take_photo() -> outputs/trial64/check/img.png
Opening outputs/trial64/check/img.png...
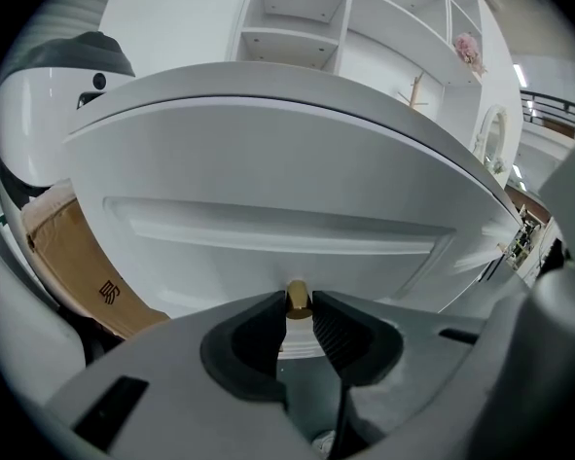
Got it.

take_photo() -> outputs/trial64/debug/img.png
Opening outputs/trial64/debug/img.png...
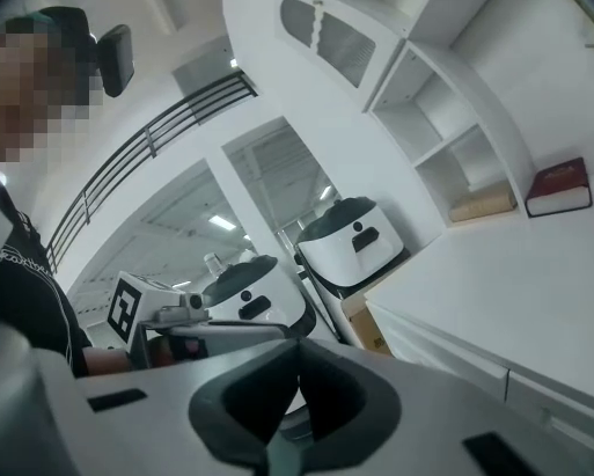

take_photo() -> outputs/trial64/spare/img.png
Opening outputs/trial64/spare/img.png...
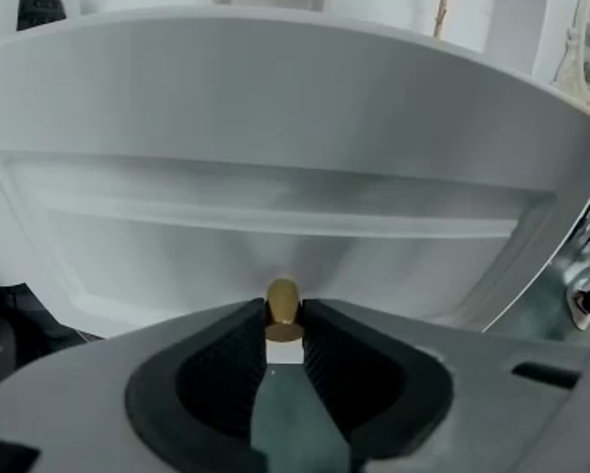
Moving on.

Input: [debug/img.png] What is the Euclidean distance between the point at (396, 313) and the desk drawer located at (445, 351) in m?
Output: Close to 0.130 meters.
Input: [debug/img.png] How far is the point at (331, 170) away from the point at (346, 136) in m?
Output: Approximately 0.486 meters.
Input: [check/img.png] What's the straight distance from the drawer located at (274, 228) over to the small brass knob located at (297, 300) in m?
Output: My estimate is 0.055 meters.
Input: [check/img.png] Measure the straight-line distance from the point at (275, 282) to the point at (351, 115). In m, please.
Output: About 0.132 meters.
